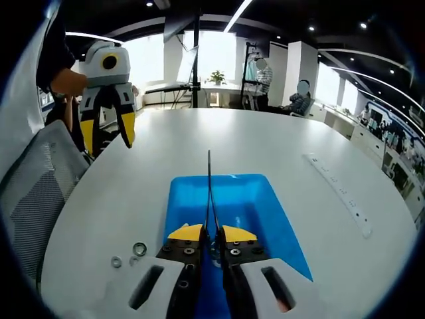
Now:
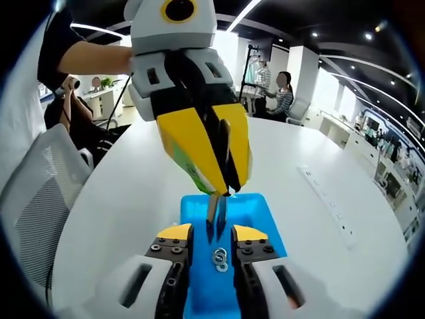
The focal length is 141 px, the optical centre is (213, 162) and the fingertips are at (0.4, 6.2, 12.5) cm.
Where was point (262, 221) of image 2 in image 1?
[267, 206]
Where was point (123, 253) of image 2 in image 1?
[116, 245]
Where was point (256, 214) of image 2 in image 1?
[260, 198]
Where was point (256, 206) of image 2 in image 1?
[259, 189]
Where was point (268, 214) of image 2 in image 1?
[274, 198]
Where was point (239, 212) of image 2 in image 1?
[240, 196]
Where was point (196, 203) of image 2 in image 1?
[190, 185]
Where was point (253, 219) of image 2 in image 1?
[256, 204]
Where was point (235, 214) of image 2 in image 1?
[236, 199]
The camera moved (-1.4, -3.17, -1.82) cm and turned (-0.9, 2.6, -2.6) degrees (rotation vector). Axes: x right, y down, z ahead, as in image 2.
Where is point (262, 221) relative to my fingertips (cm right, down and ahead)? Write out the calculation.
Same point in image 1: (267, 206)
Lens distortion: too large to triangulate
Estimated depth ≈ 18.7 cm
Right of the camera ≈ 7.3 cm
Down from the camera ≈ 8.8 cm
From the fingertips = (right, down, depth) − fingertips = (7.3, 8.8, 18.7) − (0.4, 6.2, 12.5) = (6.9, 2.6, 6.2) cm
Is that point where the fingertips would close? no
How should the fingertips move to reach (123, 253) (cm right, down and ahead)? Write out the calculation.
Same point in image 1: (116, 245)
Lens distortion: too large to triangulate
Estimated depth ≈ 14.0 cm
Right of the camera ≈ -13.0 cm
Down from the camera ≈ 13.1 cm
From the fingertips = (right, down, depth) − fingertips = (-13.0, 13.1, 14.0) − (0.4, 6.2, 12.5) = (-13.4, 6.9, 1.5) cm
Is that point where the fingertips would close? no
